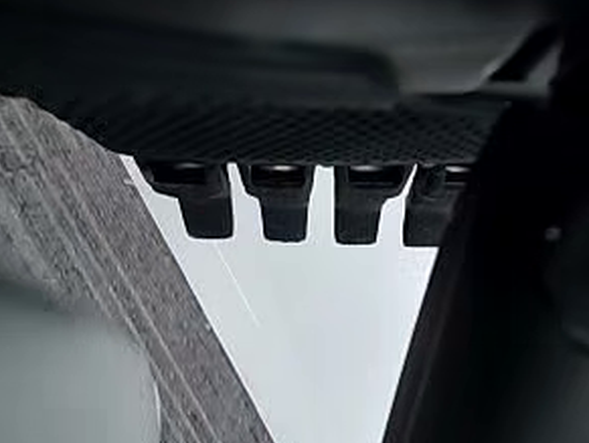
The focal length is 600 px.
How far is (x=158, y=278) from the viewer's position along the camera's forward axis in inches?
21.20

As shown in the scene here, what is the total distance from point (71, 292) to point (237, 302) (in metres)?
0.14

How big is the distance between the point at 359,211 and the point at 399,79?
90 mm

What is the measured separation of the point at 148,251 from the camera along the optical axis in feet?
1.78

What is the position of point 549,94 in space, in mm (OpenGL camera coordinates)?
(21, 10, -50)

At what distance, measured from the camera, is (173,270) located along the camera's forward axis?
1.796ft

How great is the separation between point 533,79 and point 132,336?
0.50m

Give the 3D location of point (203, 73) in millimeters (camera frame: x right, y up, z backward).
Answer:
(-7, 12, -54)

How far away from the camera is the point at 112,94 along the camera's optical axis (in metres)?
0.06

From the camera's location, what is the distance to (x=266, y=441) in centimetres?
54.0

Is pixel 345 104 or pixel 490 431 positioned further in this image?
pixel 345 104

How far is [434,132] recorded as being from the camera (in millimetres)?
75

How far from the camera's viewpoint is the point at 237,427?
0.53 meters

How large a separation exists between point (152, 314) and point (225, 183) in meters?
0.41

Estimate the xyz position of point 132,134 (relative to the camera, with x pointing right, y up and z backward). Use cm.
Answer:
(-2.0, 1.0, -8.0)

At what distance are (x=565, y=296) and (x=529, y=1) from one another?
0.069ft

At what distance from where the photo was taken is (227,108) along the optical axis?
70 mm

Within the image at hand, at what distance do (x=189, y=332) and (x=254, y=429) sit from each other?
109 mm

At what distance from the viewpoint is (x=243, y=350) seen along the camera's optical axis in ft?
1.69
